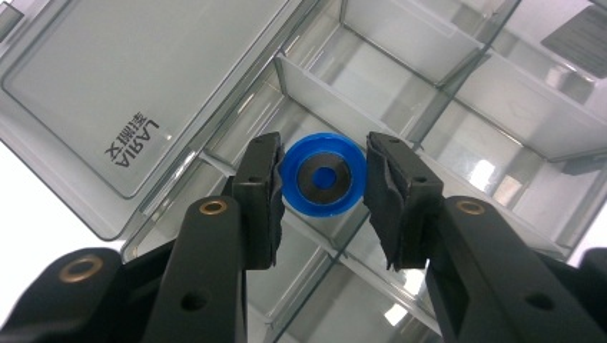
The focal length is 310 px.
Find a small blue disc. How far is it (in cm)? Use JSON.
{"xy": [322, 170], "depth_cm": 9.6}
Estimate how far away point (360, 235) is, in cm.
15.1
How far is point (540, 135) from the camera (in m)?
0.14
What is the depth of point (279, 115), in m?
0.16
